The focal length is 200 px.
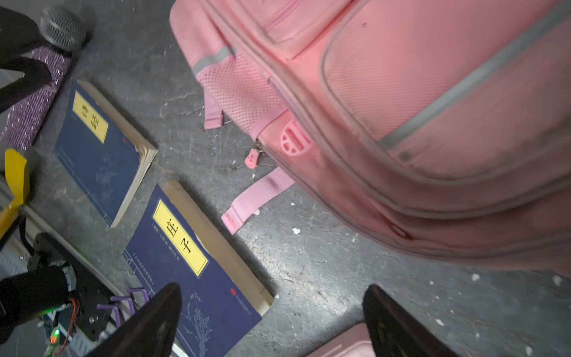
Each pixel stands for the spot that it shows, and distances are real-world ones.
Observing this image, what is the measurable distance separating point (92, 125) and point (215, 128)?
0.673 feet

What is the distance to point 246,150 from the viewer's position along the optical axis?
0.241m

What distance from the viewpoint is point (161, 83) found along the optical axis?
11.13 inches

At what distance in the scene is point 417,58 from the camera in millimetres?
146

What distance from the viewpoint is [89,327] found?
0.293 meters

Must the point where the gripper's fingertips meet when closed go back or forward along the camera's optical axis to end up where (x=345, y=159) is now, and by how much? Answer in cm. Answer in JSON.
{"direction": "forward", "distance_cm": 7.0}

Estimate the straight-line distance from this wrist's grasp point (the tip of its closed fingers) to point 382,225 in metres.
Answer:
0.111

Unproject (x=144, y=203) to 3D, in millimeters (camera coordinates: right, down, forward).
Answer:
(-191, 33, 287)

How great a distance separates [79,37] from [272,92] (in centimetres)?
35.3

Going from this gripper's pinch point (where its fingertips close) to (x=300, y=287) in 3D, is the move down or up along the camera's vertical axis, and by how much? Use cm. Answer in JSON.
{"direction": "down", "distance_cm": 5.9}

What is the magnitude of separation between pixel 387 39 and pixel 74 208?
47.9cm

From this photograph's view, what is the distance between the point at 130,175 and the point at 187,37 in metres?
0.187

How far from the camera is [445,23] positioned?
0.143 meters

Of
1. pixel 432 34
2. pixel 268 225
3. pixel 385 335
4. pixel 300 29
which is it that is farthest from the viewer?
pixel 268 225

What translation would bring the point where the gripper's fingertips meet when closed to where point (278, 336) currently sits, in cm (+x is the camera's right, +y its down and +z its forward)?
(0.1, 11.2, 12.5)

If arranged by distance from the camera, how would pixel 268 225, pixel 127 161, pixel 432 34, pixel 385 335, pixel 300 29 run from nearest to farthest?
pixel 385 335, pixel 432 34, pixel 300 29, pixel 268 225, pixel 127 161

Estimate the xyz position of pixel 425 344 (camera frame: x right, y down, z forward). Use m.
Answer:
(0.045, 0.047, 0.060)

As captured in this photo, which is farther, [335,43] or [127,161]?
[127,161]

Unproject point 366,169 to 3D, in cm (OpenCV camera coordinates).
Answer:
(7.2, -0.7, 16.0)

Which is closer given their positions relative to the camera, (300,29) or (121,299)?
(300,29)

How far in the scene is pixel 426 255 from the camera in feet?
0.493

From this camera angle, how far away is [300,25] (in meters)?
0.172

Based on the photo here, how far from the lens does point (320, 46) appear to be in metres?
0.168

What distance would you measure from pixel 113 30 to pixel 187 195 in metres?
0.285

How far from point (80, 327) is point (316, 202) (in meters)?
0.388

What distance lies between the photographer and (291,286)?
8.61 inches
